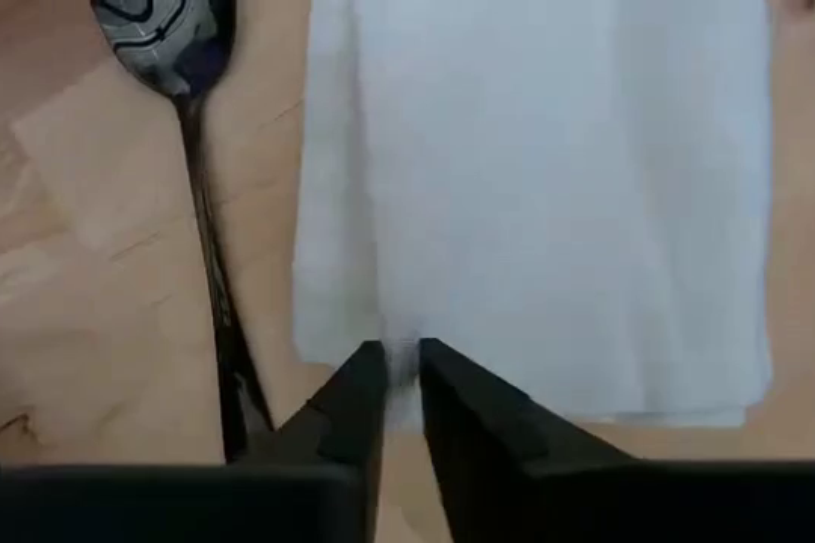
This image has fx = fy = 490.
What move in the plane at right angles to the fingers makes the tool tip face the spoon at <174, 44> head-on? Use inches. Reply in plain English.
Needs 2.4 inches left and 2.7 inches up to point at the spoon at <174, 44>.
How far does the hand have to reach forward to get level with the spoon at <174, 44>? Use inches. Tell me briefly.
About 2.0 inches along the axis.
